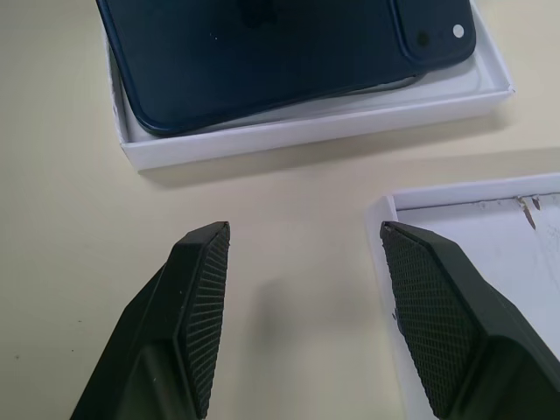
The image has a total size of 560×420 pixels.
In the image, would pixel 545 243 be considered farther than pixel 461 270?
Yes

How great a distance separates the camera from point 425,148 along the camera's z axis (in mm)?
152

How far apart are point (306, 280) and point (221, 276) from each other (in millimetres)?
42

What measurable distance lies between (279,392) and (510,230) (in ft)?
0.369

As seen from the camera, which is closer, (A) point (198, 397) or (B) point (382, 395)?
(A) point (198, 397)

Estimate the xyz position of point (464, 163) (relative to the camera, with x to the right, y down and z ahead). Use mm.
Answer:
(84, -21, 152)

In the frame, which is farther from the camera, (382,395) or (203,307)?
(382,395)

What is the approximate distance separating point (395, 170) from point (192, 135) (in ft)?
0.278

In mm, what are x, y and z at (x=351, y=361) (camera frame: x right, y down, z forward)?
(26, 52, 118)

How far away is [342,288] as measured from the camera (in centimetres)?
12.5

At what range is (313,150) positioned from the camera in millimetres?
146

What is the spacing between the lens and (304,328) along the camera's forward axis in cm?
11.9

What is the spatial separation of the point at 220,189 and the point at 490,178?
0.384ft

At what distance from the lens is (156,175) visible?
0.134m

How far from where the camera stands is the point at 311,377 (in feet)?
0.374

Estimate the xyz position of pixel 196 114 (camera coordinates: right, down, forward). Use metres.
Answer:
(-0.029, -0.035, 0.127)

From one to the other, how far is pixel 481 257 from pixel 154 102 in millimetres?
139

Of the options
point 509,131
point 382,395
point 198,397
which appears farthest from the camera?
point 509,131

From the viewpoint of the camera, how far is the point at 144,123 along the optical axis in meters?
0.124

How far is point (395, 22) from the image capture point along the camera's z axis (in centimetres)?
14.4

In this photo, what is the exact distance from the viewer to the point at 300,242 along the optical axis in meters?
0.130

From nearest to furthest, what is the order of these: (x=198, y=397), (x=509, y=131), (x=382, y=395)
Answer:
1. (x=198, y=397)
2. (x=382, y=395)
3. (x=509, y=131)

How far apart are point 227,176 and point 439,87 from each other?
0.105 metres
